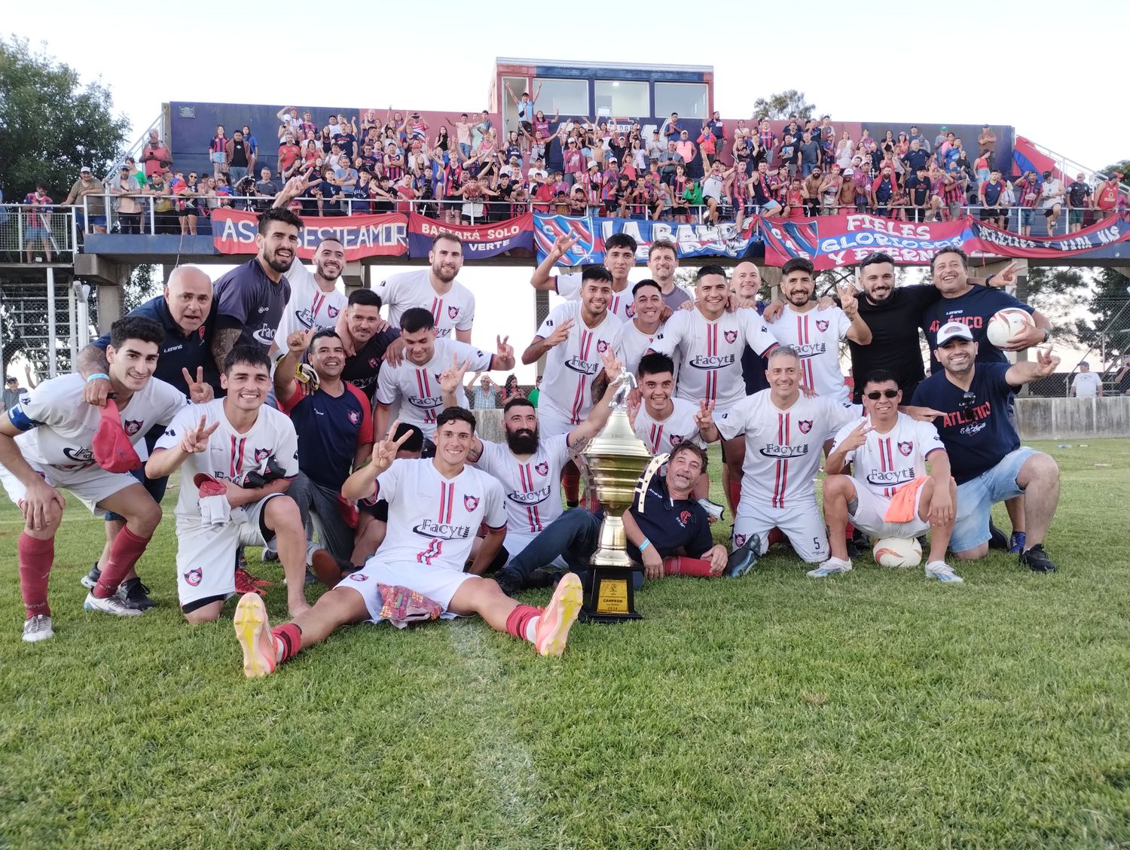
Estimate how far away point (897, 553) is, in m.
5.316
